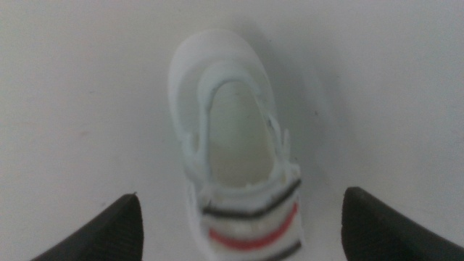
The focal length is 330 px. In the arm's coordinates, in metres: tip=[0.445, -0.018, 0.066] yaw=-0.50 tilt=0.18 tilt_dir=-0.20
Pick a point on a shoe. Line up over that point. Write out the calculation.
Shoe: pixel (235, 145)
Spot straight below the gripper: (226, 159)
Error right in the image ~ 0.006 m
Error up in the image ~ 0.006 m
Image right, in the arm's axes = (cos(yaw), sin(yaw)) = (cos(-0.50), sin(-0.50)) = (0.878, -0.479)
Image up, in the arm's axes = (-sin(yaw), cos(yaw)) = (0.479, 0.878)
Move = error right * image right + error up * image up = 0.006 * (0.878, -0.479) + 0.006 * (0.479, 0.878) = (0.008, 0.002) m
Goal = tip + move = (0.445, -0.018) + (0.008, 0.002) = (0.453, -0.016) m
Length of the move = sqrt(0.008**2 + 0.002**2) = 0.008 m
Lined up already (within 0.02 m)? 0.008 < 0.02, so yes
